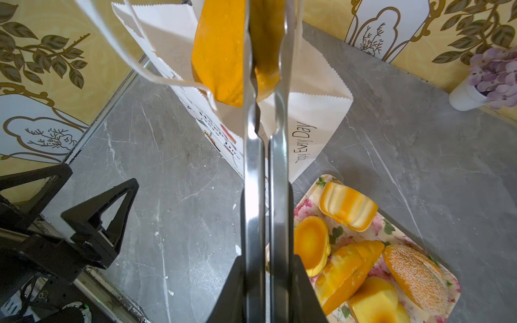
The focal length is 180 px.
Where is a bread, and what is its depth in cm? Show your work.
Pixel: (419, 277)
Endpoints: (402, 289), (435, 264)
Apparent size = √((435 − 402)² + (289 − 264)²) = 41 px
Real size ≈ 6.4 cm
Distance from the camera = focal length × real size / apparent size = 180 × 6.4 / 41 = 28.1 cm
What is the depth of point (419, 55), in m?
0.415
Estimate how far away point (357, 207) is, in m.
0.281
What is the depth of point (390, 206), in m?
0.358
